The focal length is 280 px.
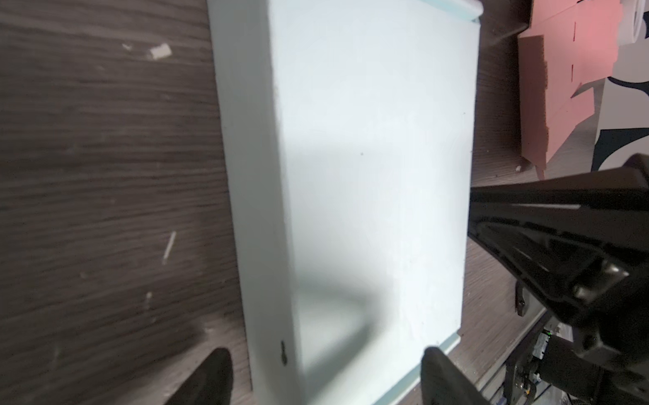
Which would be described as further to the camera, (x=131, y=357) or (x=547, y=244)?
(x=547, y=244)

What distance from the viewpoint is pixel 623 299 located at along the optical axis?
0.13 metres

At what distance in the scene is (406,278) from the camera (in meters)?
0.11

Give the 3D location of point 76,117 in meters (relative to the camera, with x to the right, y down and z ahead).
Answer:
(-0.068, -0.022, 0.076)

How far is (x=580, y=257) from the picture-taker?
5.52 inches

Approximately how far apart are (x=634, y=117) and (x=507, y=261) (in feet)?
1.99

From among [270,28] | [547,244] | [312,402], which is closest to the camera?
[270,28]

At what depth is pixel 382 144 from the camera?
0.09 metres

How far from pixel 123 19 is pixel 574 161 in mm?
562

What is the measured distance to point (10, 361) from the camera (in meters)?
0.07

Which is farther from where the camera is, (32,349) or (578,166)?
(578,166)

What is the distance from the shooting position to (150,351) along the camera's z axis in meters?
0.10

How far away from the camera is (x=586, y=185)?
0.14 meters

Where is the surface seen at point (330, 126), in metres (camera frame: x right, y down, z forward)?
(0.002, -0.020, 0.080)

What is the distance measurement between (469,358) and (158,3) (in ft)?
1.11

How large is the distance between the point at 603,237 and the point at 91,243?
19.6 centimetres

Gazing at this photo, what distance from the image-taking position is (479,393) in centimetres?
7.1

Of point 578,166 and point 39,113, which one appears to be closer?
point 39,113

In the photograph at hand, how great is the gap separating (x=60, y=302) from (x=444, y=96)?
0.14 m

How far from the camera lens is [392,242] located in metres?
0.10

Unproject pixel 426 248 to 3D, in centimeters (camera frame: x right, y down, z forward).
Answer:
(4.3, 1.8, 11.7)

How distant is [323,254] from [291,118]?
3.8cm

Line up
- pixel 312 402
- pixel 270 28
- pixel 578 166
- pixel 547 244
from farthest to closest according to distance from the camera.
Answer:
pixel 578 166 → pixel 547 244 → pixel 312 402 → pixel 270 28
